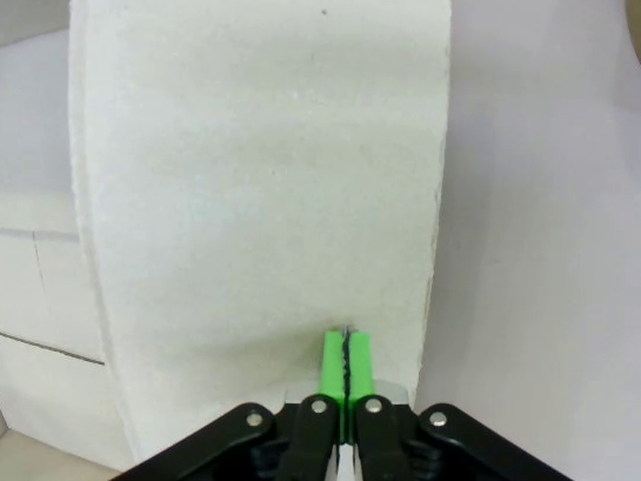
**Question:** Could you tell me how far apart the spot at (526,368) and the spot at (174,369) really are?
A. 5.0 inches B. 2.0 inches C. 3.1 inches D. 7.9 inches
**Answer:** D.

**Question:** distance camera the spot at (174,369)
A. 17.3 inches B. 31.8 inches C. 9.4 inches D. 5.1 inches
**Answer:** D.

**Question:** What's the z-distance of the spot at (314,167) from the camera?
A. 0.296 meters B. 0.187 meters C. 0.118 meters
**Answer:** C.

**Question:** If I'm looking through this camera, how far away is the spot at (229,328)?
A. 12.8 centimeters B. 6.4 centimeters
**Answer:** A.

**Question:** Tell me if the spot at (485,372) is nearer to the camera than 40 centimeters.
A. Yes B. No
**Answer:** A.

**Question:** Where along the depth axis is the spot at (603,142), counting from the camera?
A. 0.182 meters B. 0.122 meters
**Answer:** A.

